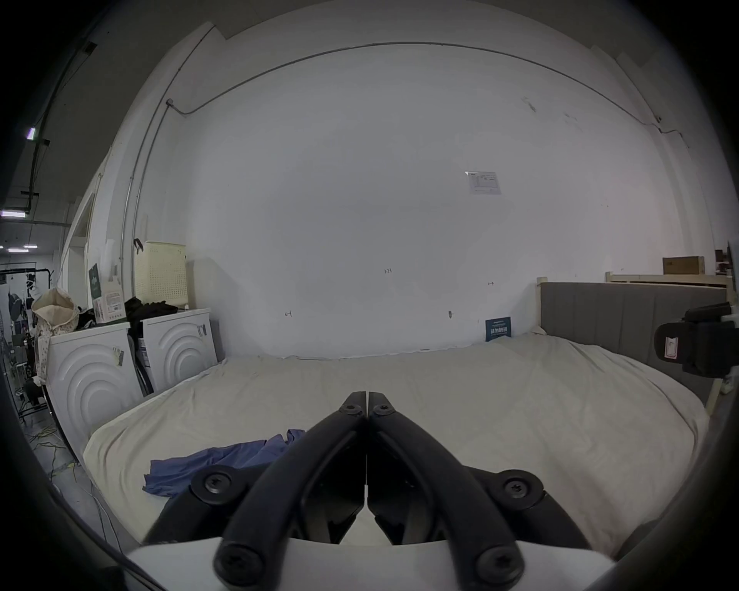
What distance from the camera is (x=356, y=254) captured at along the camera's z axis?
49.06 inches

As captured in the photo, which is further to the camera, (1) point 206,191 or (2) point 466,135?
(1) point 206,191

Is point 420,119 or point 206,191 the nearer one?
point 420,119

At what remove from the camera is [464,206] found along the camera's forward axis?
1.16 meters

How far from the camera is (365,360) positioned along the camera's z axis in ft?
3.56

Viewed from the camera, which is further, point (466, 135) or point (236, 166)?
point (236, 166)

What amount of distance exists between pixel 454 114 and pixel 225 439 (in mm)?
2068

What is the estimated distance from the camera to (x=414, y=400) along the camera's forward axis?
24.99 inches

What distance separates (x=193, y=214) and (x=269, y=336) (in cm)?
127.0

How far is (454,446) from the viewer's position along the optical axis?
0.40 metres

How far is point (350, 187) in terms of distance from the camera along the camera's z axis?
1222 millimetres

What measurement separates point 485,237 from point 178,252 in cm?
209.6

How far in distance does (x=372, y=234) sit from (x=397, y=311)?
46.5cm

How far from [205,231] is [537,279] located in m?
2.38

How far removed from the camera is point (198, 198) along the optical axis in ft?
4.44

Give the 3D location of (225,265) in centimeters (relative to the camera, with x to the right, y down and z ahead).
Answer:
(-104.3, -22.4, 135.3)

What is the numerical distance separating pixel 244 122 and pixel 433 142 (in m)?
1.56

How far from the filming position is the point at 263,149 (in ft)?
4.13

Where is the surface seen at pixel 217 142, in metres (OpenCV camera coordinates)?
(-1.344, -1.358, 1.304)

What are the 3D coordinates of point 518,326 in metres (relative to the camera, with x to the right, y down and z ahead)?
(0.925, 0.189, 1.161)

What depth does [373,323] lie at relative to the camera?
4.120ft
